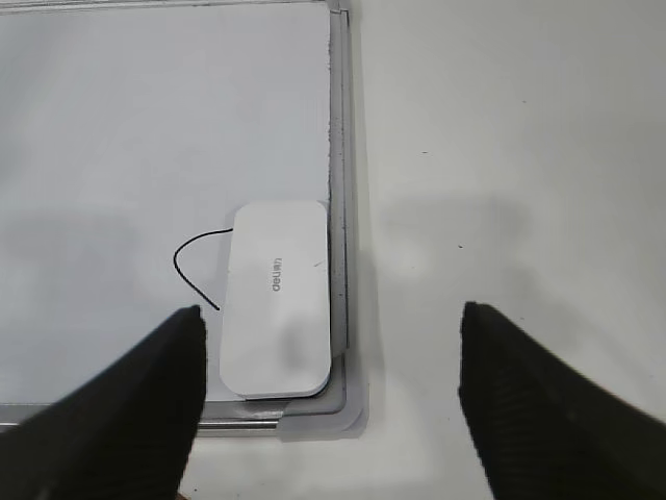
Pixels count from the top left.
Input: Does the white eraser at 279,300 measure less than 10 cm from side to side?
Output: Yep.
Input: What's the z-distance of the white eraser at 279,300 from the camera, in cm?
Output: 29.8 cm.
